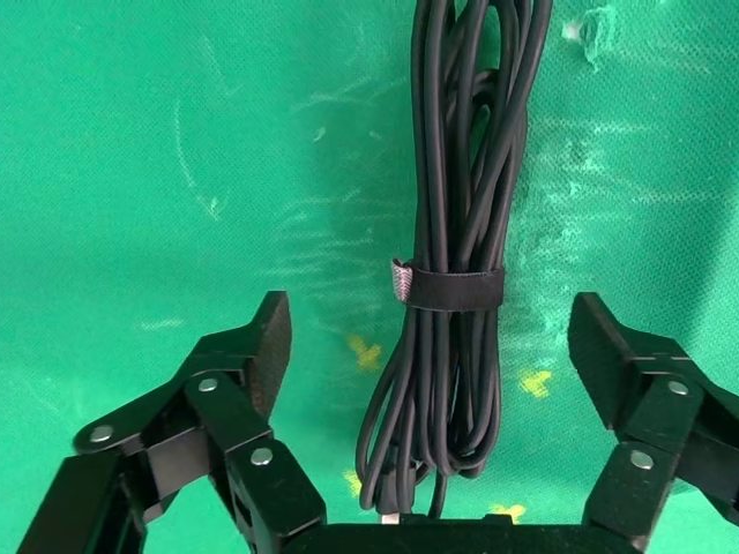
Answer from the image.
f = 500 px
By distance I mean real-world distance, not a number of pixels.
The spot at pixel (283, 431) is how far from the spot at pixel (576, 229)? 13.7 centimetres
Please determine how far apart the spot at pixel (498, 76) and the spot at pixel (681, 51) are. 5.5 centimetres
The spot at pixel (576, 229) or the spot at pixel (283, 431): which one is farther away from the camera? the spot at pixel (283, 431)
